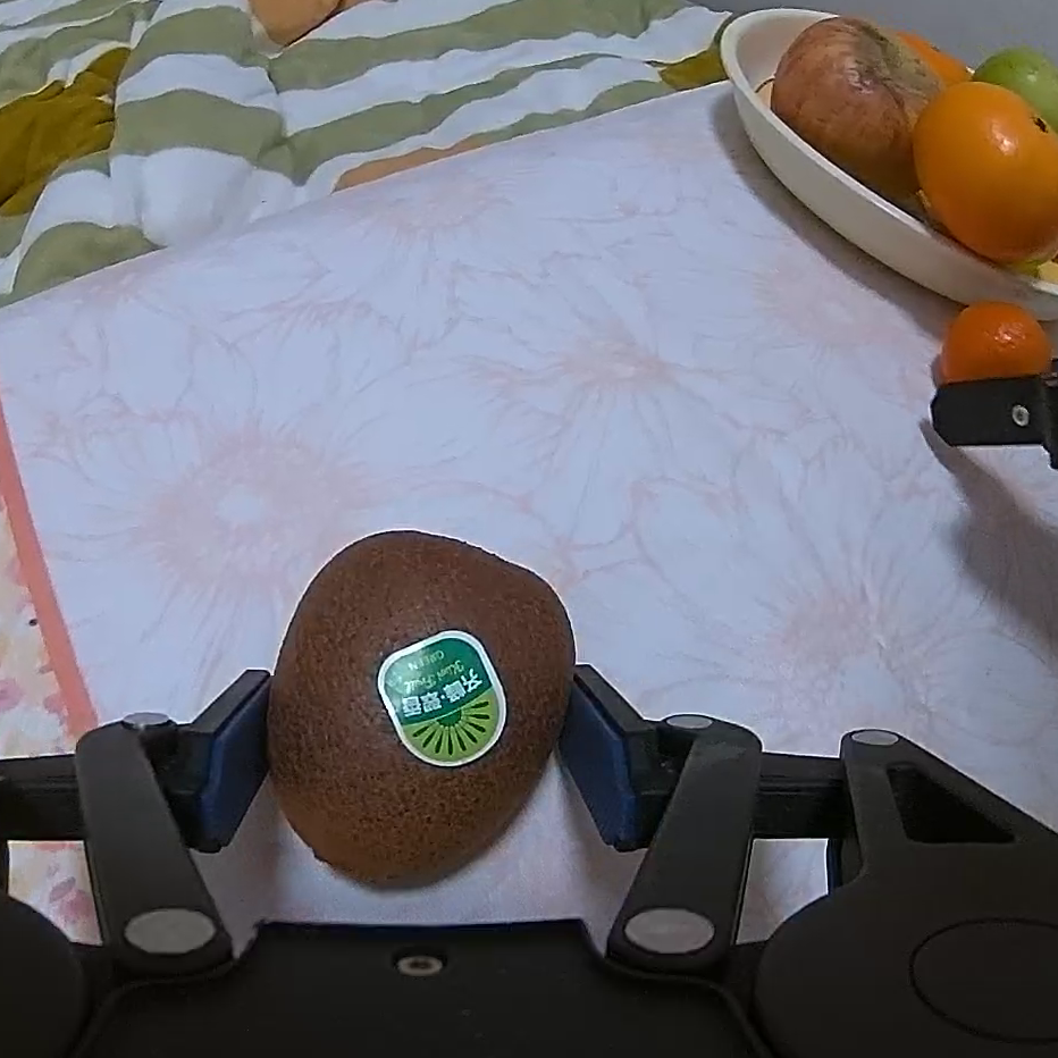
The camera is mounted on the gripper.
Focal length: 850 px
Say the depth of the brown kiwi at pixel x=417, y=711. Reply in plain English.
The camera sees the brown kiwi at pixel x=417, y=711 at a depth of 12.6 cm.
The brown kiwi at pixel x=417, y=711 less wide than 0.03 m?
No.
